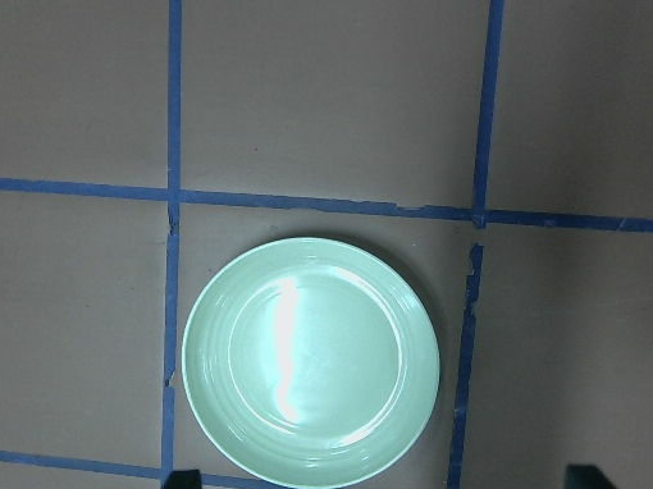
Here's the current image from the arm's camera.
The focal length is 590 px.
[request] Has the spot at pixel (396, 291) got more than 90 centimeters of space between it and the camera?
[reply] Nope.
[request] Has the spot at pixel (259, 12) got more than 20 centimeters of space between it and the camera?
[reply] Yep.
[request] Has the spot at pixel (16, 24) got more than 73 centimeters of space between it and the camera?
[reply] Nope.
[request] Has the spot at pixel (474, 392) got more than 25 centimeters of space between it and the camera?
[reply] Yep.
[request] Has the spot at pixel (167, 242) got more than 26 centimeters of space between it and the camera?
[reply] Yep.
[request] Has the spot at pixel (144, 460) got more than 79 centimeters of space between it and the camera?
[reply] Nope.
